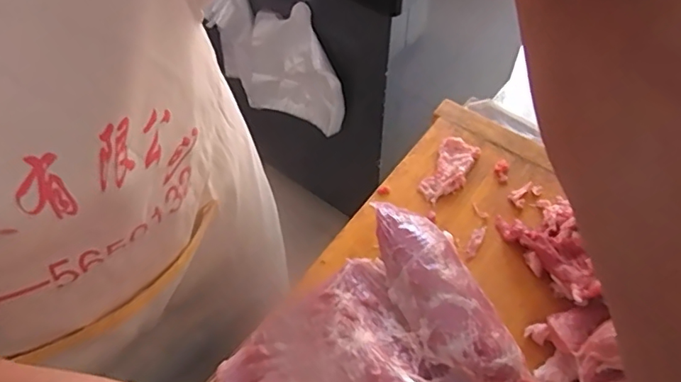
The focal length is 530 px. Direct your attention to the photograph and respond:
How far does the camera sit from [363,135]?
1.147 meters

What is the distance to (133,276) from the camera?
396mm

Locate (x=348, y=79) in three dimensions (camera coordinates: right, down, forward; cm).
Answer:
(1.9, -22.6, 107.2)

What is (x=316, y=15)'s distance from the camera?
977 millimetres

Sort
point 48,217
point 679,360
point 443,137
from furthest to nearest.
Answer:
point 443,137, point 48,217, point 679,360

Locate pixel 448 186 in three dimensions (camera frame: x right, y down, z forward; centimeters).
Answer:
(10.8, -0.5, 52.0)

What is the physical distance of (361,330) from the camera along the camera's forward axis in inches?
15.04

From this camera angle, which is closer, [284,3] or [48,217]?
[48,217]

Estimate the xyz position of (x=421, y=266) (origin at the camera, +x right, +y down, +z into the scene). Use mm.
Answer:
(63, 57, 401)

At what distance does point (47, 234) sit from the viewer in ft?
0.912

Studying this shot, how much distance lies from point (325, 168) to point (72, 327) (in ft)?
3.188

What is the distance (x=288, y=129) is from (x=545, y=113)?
1131mm

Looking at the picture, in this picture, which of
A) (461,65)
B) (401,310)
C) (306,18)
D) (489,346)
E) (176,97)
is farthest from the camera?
(461,65)

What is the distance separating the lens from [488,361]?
1.160 ft

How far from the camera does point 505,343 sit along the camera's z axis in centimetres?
36.4

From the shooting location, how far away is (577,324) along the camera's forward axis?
1.352 ft

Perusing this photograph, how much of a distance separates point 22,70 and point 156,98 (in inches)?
3.87

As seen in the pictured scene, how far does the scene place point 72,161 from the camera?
0.833 feet

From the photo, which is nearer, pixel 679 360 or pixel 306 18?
pixel 679 360

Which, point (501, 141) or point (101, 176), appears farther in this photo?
point (501, 141)

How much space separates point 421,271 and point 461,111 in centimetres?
24.5

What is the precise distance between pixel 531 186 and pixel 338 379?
28.4 cm

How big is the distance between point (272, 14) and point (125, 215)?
2.595ft
